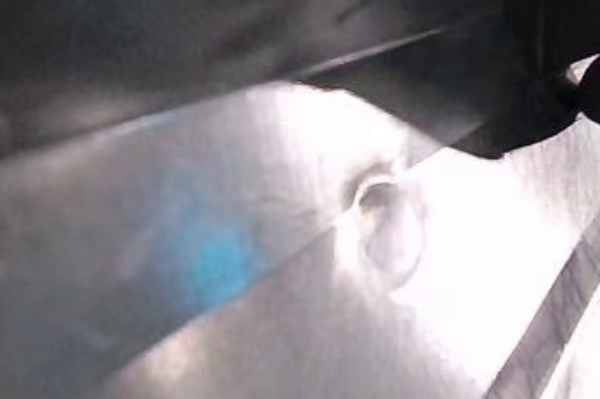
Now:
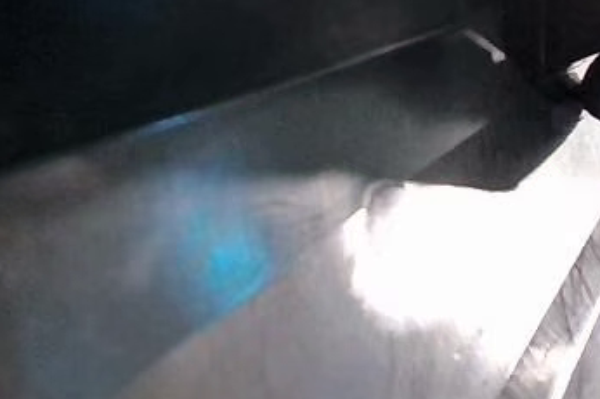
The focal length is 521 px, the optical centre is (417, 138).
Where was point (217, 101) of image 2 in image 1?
on the gripper
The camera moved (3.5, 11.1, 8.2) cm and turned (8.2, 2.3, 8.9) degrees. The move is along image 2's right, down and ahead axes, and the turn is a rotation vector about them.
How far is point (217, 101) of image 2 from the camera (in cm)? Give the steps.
Same point in image 1: it moves with the camera, so can't triangulate
Depth by eye ~ 7.4 cm
